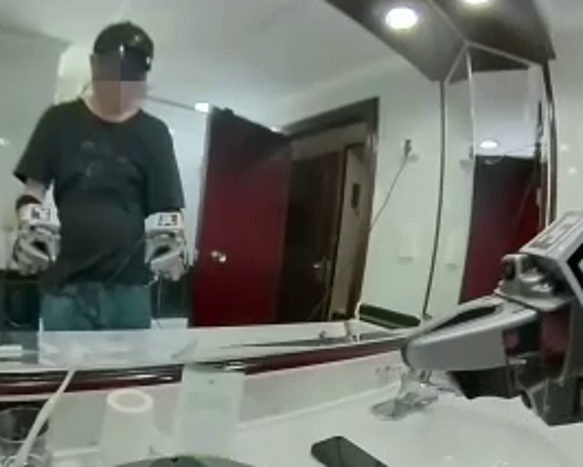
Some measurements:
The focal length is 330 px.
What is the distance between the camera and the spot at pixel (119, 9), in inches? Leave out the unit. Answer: 50.7
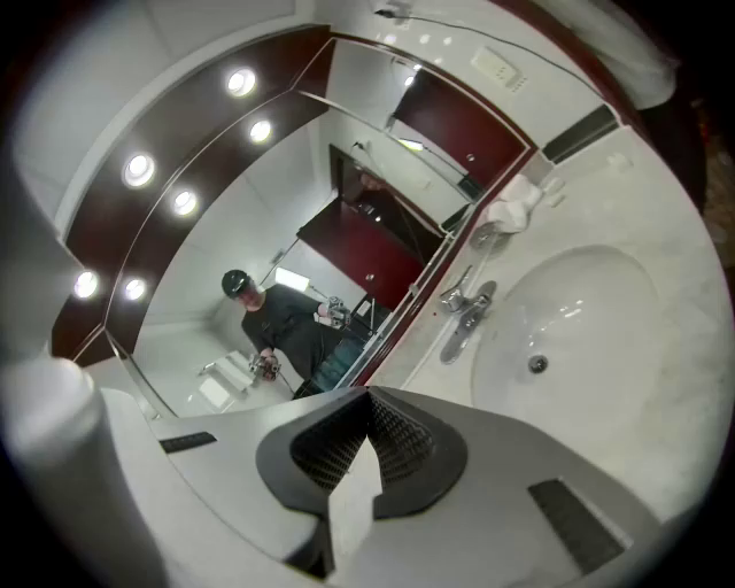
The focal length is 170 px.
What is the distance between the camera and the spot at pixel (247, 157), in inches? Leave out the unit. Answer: 25.6
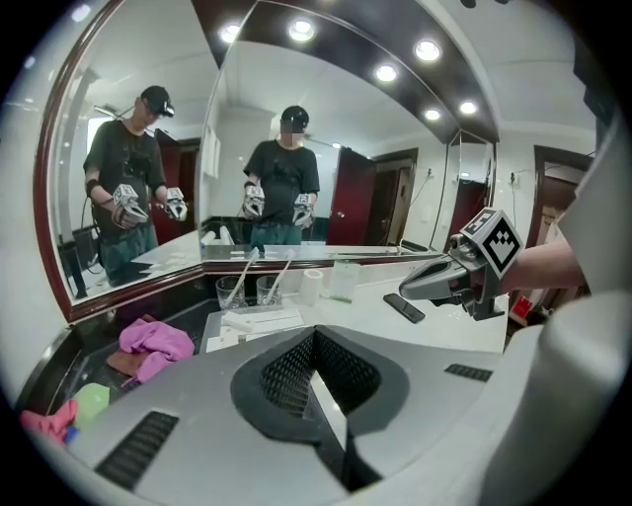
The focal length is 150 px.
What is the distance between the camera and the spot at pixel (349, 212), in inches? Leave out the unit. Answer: 76.9
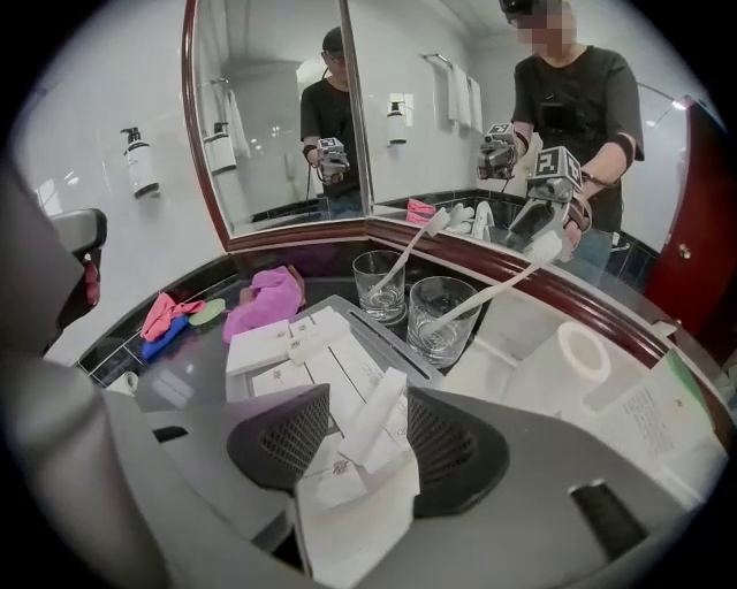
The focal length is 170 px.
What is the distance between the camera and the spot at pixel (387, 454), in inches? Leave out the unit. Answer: 4.0
